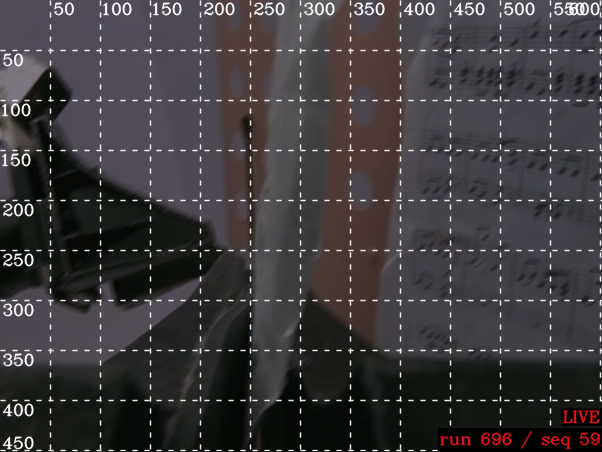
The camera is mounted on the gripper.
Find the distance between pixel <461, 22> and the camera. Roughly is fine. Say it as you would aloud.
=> Twenty-two centimetres
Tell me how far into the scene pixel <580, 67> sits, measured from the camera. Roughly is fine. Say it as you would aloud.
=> Nineteen centimetres
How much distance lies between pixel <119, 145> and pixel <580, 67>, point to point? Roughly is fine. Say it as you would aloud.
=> Eighty centimetres
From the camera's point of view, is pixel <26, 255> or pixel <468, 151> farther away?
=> Pixel <26, 255>
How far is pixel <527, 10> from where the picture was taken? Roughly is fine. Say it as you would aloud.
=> Twenty centimetres
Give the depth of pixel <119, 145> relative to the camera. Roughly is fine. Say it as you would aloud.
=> Ninety centimetres
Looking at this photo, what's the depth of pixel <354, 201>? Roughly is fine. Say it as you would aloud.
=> Thirty-one centimetres
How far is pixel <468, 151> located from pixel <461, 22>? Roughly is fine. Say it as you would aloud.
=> Five centimetres
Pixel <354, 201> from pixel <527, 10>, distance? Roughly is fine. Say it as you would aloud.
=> Thirteen centimetres
